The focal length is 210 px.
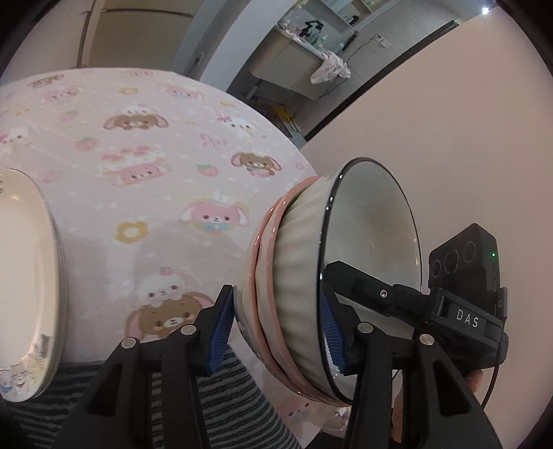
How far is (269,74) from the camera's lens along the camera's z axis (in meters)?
1.245

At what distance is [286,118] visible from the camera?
2.038 m

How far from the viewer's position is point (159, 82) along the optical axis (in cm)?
27.8

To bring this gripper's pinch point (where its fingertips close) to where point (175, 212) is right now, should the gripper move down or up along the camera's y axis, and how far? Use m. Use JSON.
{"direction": "up", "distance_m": 0.057}

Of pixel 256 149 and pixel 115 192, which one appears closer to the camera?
pixel 115 192

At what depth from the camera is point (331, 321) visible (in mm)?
84

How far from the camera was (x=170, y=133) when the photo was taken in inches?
10.05

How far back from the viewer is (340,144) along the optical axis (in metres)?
0.513

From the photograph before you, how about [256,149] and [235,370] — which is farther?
[256,149]

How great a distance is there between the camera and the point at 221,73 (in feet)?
3.579

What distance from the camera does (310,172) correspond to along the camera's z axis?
42.4 cm

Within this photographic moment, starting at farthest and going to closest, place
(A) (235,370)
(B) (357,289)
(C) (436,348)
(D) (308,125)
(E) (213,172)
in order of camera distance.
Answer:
(D) (308,125)
(E) (213,172)
(A) (235,370)
(B) (357,289)
(C) (436,348)

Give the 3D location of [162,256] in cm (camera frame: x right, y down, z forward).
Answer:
(-11.5, 2.4, 19.3)

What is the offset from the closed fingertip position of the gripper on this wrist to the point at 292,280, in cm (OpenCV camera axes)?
(0.6, -1.6, -5.0)

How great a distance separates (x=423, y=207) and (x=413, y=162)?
0.101 m

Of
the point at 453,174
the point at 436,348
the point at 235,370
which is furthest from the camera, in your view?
the point at 453,174

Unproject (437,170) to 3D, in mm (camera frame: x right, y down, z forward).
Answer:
(345, -134, 344)

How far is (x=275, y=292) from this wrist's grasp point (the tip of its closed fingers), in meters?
0.046

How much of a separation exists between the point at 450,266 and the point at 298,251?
0.563ft

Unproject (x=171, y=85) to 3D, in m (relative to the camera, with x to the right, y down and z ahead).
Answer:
(-0.199, -0.280, 0.293)

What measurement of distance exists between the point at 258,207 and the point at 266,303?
226mm

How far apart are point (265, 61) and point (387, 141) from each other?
1247mm

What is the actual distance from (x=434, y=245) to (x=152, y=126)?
1.893 ft

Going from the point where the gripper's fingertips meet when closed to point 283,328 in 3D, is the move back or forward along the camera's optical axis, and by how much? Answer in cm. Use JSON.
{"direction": "back", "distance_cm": 5.0}

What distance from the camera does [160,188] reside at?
0.218 m

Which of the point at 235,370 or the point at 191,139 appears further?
the point at 191,139

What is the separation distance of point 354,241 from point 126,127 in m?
0.314
